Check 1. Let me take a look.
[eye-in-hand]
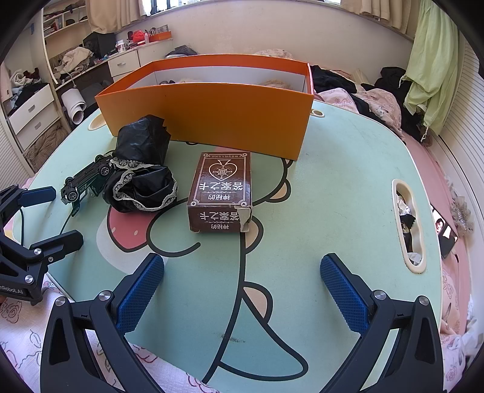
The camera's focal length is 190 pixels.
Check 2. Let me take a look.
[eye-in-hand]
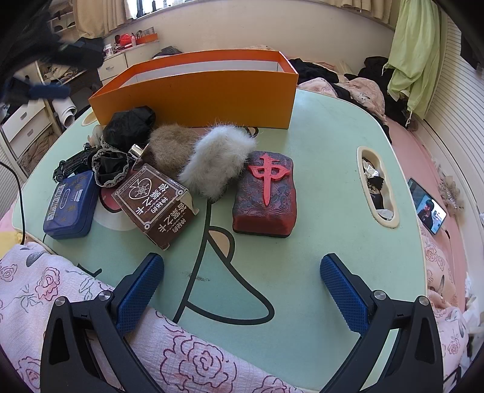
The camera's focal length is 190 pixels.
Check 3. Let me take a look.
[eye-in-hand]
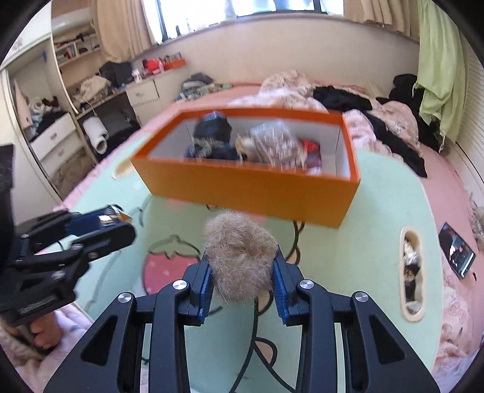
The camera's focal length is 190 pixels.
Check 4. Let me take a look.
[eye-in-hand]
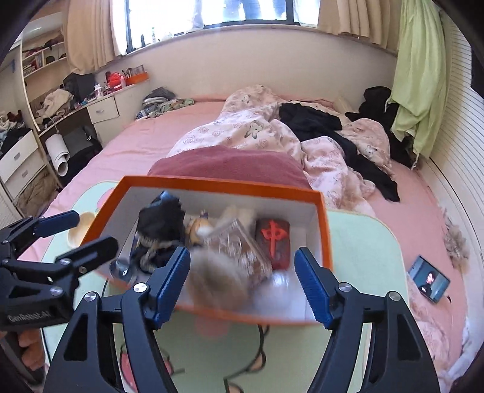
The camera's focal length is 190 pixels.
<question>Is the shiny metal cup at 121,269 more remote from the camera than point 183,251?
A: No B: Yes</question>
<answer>B</answer>
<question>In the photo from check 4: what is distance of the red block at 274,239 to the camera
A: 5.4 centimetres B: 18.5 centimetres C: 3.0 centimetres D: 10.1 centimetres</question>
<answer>B</answer>
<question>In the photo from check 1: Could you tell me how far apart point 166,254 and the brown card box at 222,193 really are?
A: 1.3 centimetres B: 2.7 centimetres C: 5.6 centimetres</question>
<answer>C</answer>
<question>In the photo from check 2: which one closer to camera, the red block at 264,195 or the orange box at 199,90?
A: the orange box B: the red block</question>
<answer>B</answer>
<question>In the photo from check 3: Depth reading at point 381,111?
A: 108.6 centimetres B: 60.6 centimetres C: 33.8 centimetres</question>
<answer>B</answer>
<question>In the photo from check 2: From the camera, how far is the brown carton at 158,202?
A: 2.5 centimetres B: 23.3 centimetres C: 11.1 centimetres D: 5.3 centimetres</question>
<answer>C</answer>
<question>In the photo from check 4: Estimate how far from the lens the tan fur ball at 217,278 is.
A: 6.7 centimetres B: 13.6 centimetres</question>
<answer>B</answer>
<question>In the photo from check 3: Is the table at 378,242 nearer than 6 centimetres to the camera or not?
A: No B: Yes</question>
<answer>A</answer>
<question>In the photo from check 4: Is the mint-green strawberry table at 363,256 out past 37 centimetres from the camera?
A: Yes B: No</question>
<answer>B</answer>
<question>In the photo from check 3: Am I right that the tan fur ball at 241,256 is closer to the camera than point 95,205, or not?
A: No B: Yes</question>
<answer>B</answer>
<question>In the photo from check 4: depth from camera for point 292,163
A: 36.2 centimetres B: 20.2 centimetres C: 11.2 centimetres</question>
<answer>A</answer>
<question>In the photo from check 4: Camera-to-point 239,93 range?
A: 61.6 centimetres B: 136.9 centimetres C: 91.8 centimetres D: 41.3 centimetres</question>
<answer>C</answer>
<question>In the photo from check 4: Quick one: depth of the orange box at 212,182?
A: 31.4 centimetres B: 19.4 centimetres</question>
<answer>B</answer>
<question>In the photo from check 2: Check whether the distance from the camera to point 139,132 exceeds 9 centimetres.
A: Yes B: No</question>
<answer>A</answer>
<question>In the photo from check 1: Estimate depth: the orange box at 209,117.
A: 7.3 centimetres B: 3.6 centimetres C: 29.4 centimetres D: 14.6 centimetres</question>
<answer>D</answer>
